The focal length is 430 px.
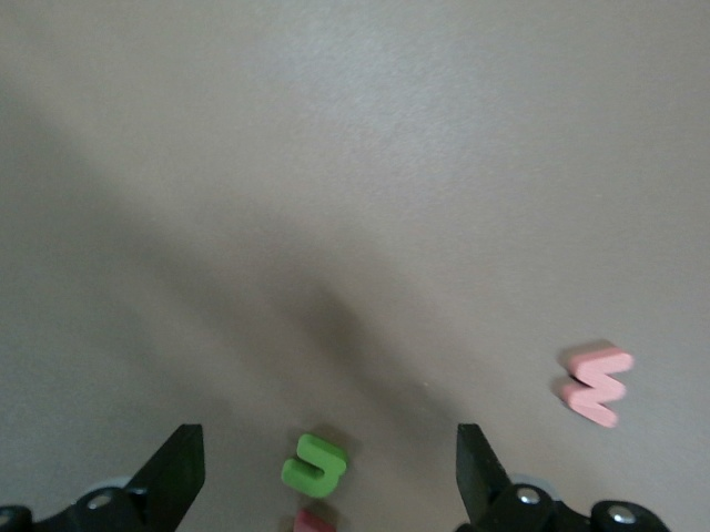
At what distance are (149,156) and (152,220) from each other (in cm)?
2.6

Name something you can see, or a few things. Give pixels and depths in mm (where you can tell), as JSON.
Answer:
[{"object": "dark red letter", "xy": [313, 522]}, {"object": "green arch letter", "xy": [313, 464], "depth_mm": 200}]

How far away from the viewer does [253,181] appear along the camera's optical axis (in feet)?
0.579

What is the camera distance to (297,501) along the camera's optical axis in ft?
0.669

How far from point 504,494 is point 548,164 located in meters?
0.131

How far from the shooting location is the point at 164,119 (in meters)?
0.171

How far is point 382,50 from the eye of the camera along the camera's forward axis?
0.169m

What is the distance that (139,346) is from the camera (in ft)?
0.613

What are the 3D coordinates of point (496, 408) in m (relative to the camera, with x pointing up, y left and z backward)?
(-0.064, -0.064, -0.198)

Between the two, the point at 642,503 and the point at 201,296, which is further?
the point at 642,503

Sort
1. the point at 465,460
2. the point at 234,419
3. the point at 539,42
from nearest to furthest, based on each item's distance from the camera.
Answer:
the point at 465,460
the point at 539,42
the point at 234,419

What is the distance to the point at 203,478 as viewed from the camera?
150 mm

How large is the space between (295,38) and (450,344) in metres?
0.142

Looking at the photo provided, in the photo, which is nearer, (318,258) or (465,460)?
(465,460)

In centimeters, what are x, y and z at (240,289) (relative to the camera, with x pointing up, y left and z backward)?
(-0.8, 5.1, -18.4)

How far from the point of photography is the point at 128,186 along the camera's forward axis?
0.574ft

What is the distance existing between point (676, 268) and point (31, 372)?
0.287 metres

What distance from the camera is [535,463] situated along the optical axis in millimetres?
203
